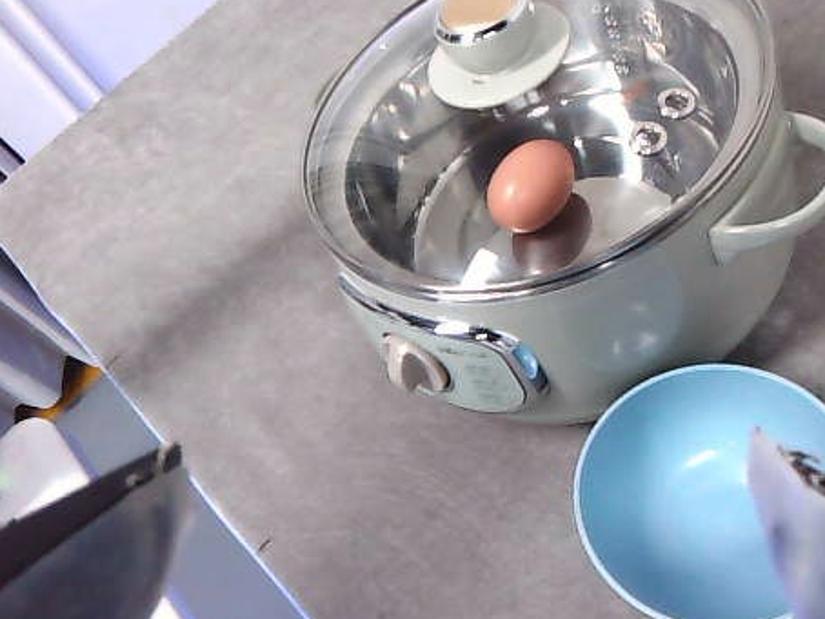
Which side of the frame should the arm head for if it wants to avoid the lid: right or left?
Left
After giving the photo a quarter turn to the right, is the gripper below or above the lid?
Above
